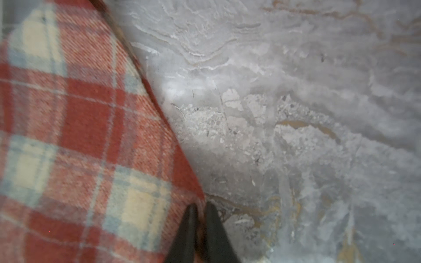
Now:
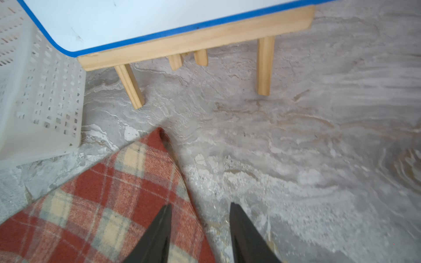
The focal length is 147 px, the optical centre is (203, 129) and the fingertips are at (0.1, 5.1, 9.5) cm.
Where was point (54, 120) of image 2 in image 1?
out of view
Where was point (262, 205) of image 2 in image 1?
[342, 187]
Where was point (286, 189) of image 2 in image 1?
[392, 162]
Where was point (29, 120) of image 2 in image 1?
out of view
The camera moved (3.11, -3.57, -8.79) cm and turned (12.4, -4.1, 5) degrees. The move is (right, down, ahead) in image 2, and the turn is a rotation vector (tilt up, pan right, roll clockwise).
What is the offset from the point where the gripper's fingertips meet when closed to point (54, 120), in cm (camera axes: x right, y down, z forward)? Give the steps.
In image 1: out of view, so can't triangulate
Depth by eye ≈ 18.1 cm
Right of the camera = (x − centre x) × depth ÷ focal length = (54 − 203) × 18.1 ÷ 147 = -18.3 cm
Down from the camera = (y − centre y) × depth ÷ focal length = (120 − 129) × 18.1 ÷ 147 = -1.1 cm
From the fingertips = (right, down, depth) − fingertips = (-18.3, -1.1, 18.1) − (0.1, 5.1, 9.5) = (-18.4, -6.2, 8.6) cm
Between the fingers? no
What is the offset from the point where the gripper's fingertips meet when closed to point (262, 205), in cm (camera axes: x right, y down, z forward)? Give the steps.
In image 1: (342, 187)
Lens distortion: small
With the camera's turn undone = (342, 187) rotated by (-12.4, 4.1, -5) degrees = (389, 219)
Shift in x = 389 − 262 = 127 px
Pixels from centre = 389 − 203 = 186 px
Depth = (focal length × move right − pixels from centre × move ahead) ÷ shift = (147 × 3.11 − 186 × (-8.79)) ÷ 127 = (457.17 − (-1634.94)) ÷ 127 = 2092.11 ÷ 127 = 16.5 cm
Right of the camera ≈ 6.6 cm
Down from the camera ≈ 8.0 cm
From the fingertips = (right, down, depth) − fingertips = (6.6, 8.0, 16.5) − (0.1, 5.1, 9.5) = (6.5, 2.9, 7.0) cm
Between the fingers? no
